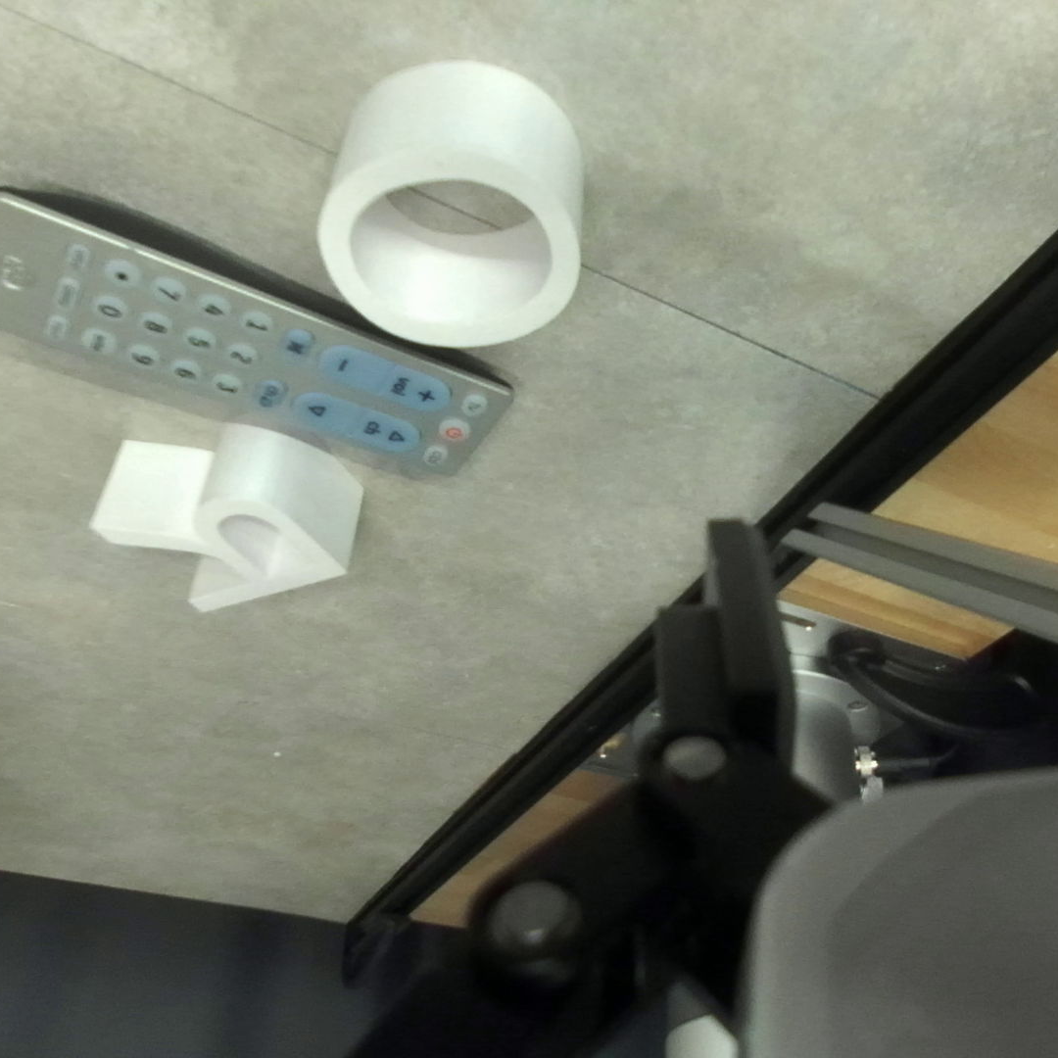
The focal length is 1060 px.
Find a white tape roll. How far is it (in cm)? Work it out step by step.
Pixel: (452, 122)
Edges: (445, 345), (456, 61)
Size in the image = sqrt((456 - 445)^2 + (345 - 61)^2) = 284 px
Physical size: about 7.2 cm
Distance = focal length * physical size / size in the image = 1060 * 7.2 / 284 = 26.9 cm
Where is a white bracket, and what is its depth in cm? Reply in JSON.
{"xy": [256, 501], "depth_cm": 34.5}
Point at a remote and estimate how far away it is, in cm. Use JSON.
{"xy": [190, 328], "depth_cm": 30.6}
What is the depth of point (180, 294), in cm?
29.6
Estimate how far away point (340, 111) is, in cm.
28.1
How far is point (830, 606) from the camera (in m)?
0.462
